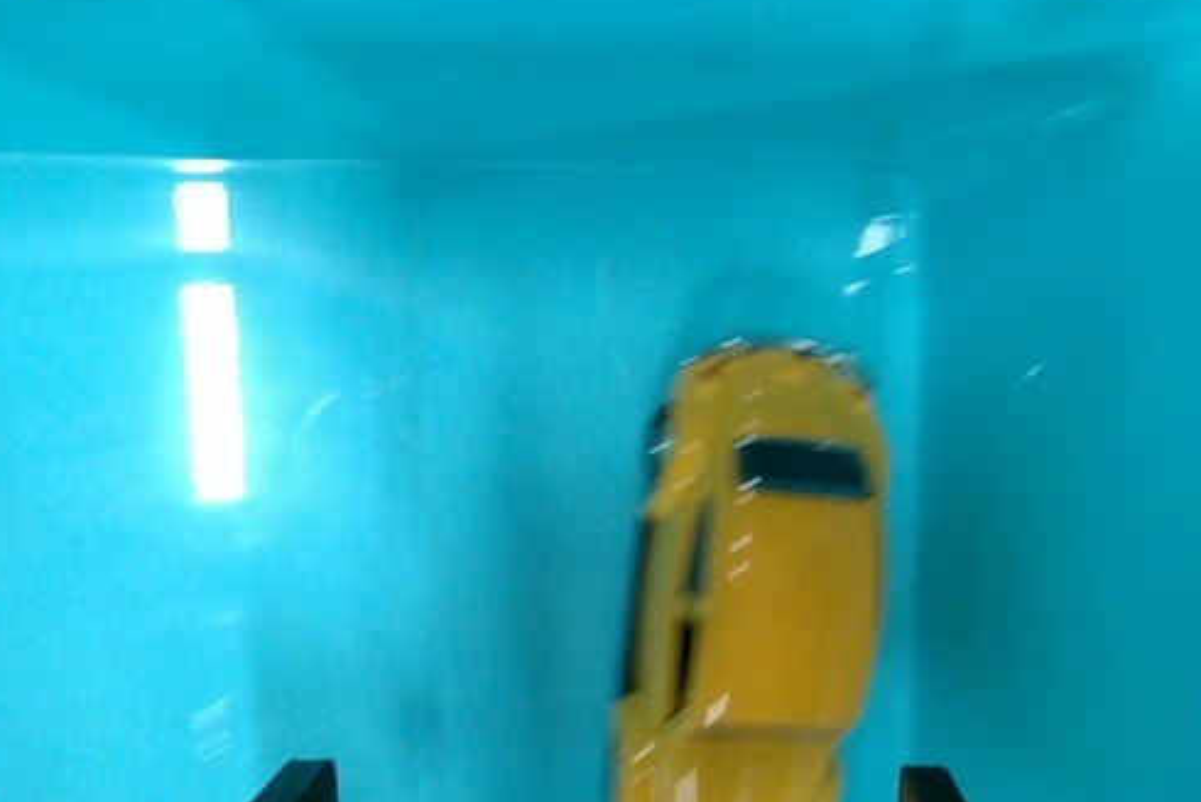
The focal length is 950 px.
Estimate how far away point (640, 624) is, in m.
0.19
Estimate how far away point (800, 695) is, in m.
0.17
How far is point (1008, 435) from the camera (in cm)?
18.0
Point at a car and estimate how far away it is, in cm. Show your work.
Pixel: (763, 538)
Edges: (636, 592), (879, 622)
Size in pixels = √((879 - 636)² + (622 - 592)²) = 245 px
Actual size ≈ 4.7 cm
Distance from the camera = focal length × actual size / size in pixels = 950 × 4.7 / 245 = 18.2 cm
